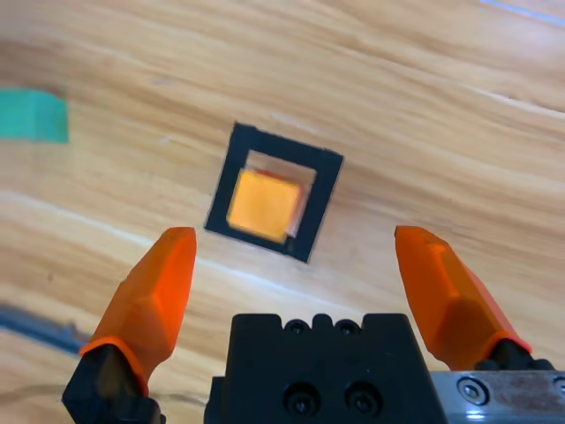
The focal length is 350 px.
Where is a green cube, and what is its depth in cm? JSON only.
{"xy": [31, 115], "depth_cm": 28.4}
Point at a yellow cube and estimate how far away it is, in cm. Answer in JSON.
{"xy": [263, 206], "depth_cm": 23.5}
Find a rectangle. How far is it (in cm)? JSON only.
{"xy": [325, 190], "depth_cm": 30.9}
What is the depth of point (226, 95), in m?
0.31
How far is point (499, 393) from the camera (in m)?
0.07
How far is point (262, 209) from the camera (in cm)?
23.5
